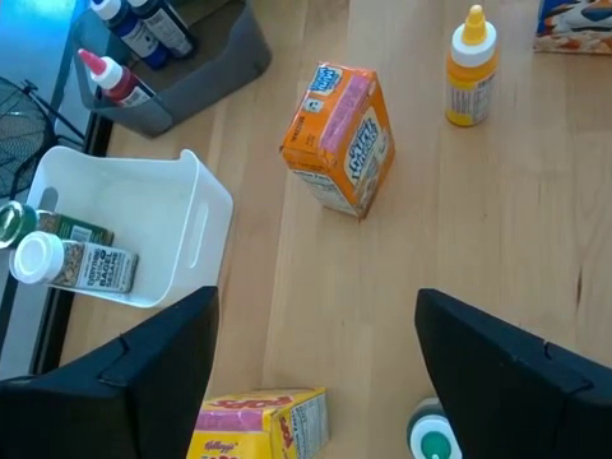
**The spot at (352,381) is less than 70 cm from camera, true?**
yes

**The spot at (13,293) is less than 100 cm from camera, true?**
no

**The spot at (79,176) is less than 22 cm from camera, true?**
no

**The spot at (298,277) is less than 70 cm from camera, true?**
yes

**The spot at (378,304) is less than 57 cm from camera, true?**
yes

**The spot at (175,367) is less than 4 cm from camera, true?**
no

